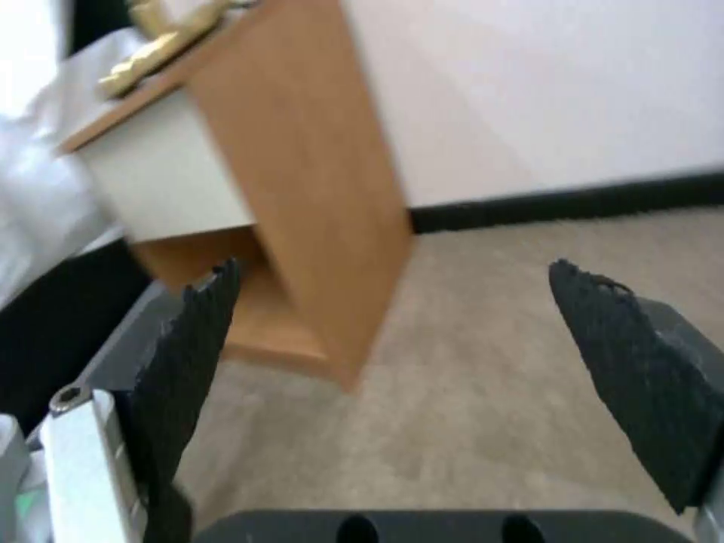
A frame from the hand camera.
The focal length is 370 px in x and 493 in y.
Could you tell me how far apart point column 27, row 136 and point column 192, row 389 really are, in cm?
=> 78.9
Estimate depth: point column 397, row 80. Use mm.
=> 633
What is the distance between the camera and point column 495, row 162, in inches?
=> 25.2
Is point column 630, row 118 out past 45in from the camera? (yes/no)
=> No.
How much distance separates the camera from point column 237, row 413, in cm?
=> 71.8
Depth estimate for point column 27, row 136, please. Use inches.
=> 25.1
